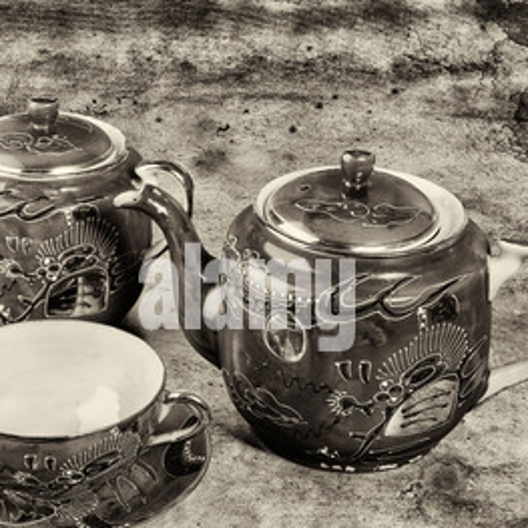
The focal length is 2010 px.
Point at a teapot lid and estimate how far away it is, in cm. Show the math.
Location: (358, 209)
Endpoints: (257, 201), (462, 215)
Span in pixels = sqrt((462 - 257)^2 + (215 - 201)^2) = 205 px
Actual span ≈ 8.5 cm
Depth = focal length * actual span / span in pixels = 2010 * 8.5 / 205 = 83.3 cm
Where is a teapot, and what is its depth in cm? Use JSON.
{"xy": [356, 312], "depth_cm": 81.1}
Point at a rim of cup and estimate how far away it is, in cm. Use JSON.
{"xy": [13, 338], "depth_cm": 89.8}
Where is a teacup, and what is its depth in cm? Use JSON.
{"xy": [59, 408], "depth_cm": 90.4}
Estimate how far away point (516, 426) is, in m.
0.932
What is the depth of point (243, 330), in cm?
84.2
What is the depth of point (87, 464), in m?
0.811
